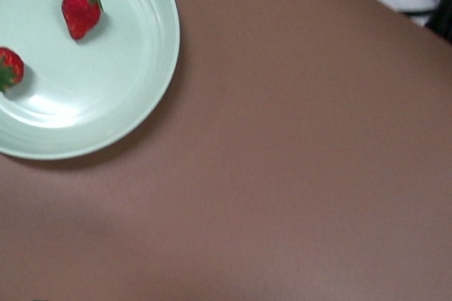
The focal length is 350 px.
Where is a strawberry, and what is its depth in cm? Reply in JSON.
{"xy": [80, 3], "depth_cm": 26.3}
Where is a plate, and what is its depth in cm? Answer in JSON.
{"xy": [87, 90], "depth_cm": 28.3}
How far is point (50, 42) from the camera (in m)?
0.285
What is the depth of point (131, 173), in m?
0.284
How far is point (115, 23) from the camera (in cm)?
28.9
